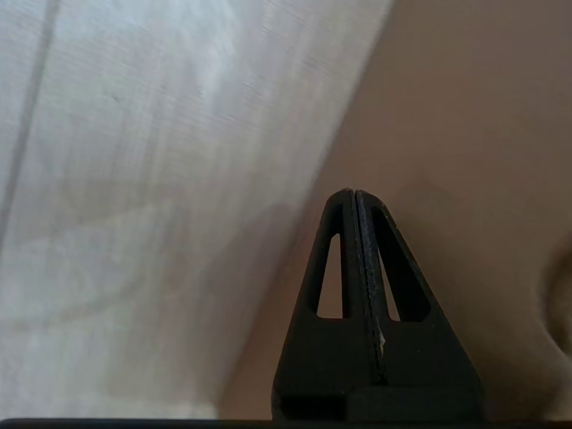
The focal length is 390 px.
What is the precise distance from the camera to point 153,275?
0.167 m

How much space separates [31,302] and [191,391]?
0.293ft

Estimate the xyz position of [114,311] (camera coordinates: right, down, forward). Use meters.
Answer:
(-0.071, 0.040, 0.166)

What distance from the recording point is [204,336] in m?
0.191

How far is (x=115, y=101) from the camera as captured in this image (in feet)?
0.444

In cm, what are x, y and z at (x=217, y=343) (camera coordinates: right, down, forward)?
(-3.4, 6.5, 19.6)

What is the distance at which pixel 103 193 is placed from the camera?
0.478 feet

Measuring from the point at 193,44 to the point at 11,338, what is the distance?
0.128 m

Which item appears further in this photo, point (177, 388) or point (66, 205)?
point (177, 388)

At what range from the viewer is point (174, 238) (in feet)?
0.537

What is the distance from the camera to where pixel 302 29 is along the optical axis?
0.150 m

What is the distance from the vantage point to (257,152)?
6.41 inches

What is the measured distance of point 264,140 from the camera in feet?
0.531

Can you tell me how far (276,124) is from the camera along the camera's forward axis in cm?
16.1

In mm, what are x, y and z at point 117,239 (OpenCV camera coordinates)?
(-64, 10, 154)

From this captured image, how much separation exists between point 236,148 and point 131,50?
0.049 metres

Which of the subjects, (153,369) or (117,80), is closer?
(117,80)

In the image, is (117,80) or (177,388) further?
(177,388)

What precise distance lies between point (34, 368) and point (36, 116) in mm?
101

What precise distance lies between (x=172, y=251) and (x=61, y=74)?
0.244ft

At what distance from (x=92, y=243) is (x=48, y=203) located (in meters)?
0.021
